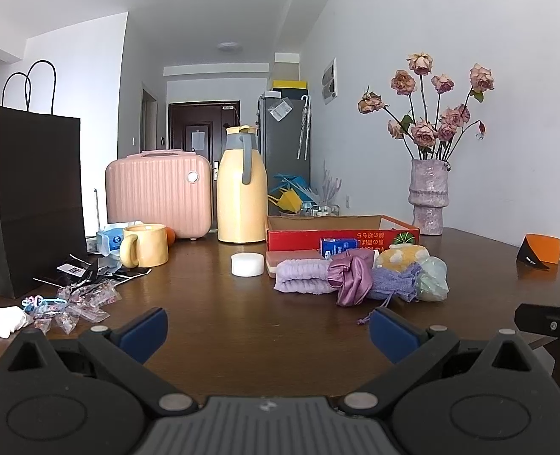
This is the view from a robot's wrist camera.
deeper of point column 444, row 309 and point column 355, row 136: Point column 355, row 136.
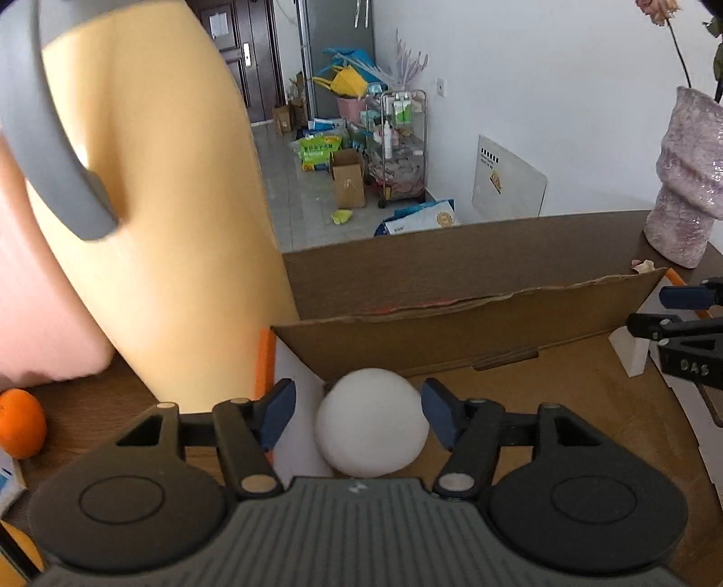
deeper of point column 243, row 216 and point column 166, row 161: Point column 243, row 216.
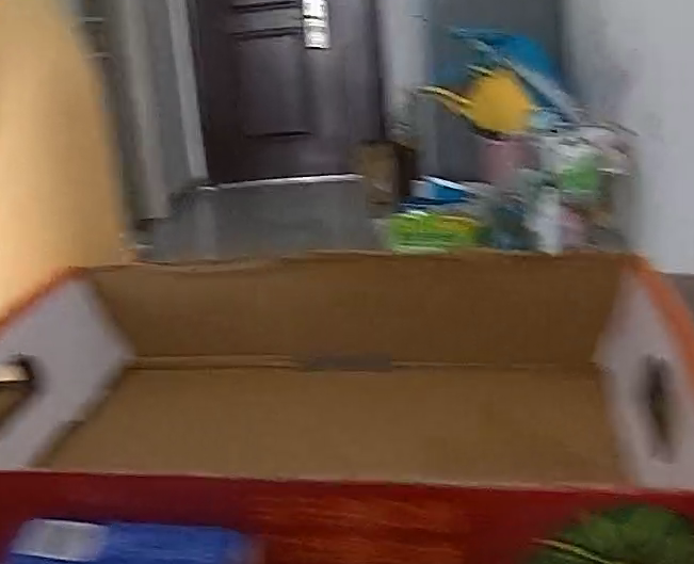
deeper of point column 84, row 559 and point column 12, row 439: Point column 12, row 439.
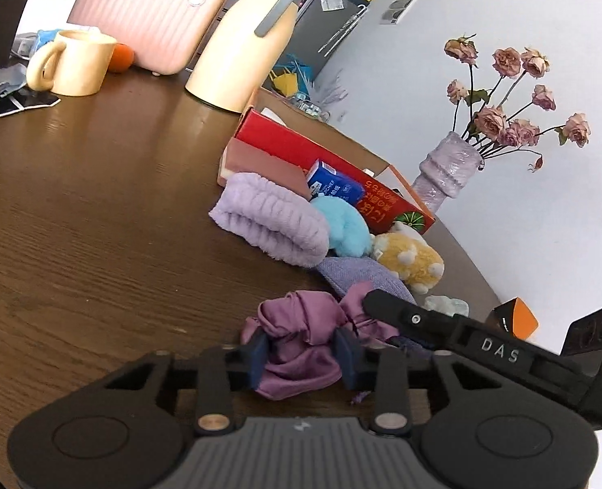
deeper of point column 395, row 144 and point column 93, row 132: Point column 395, row 144.
